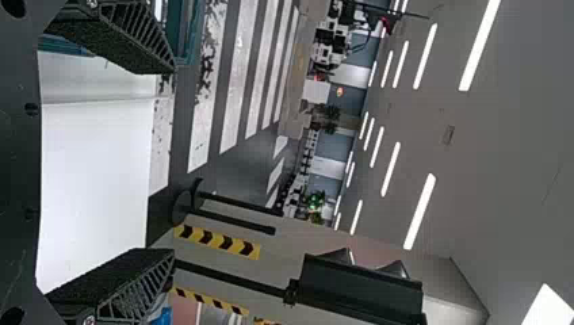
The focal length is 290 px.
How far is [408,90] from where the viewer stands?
6.691 metres

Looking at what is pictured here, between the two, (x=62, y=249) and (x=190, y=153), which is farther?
(x=190, y=153)

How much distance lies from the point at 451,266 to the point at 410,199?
6.247ft

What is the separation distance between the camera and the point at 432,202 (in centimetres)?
388.5

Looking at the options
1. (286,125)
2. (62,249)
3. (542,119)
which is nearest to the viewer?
(62,249)

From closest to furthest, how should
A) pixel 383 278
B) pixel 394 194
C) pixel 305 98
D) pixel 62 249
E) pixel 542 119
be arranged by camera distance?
pixel 62 249, pixel 383 278, pixel 542 119, pixel 394 194, pixel 305 98

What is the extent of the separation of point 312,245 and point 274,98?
338.2 centimetres

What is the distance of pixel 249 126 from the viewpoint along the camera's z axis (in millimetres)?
4286

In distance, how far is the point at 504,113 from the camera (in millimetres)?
2761

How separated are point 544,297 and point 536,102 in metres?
1.486

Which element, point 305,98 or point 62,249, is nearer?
point 62,249

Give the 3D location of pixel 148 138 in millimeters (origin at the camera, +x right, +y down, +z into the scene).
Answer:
(-304, -49, 641)

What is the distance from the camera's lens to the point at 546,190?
6.707ft

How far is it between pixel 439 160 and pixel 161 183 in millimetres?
3506

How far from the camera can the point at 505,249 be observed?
230.3 cm

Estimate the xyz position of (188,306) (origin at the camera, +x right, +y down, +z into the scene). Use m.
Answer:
(-0.967, 1.435, 2.872)

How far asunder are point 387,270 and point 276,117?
15.642 ft

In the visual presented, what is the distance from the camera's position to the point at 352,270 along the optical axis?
5.732 feet

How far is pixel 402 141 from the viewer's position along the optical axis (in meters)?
6.079

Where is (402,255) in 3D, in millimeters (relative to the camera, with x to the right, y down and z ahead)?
(1166, 952, 2952)

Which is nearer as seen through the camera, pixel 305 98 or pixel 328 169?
pixel 305 98

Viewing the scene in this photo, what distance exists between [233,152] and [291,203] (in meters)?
6.911

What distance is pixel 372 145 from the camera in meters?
9.377
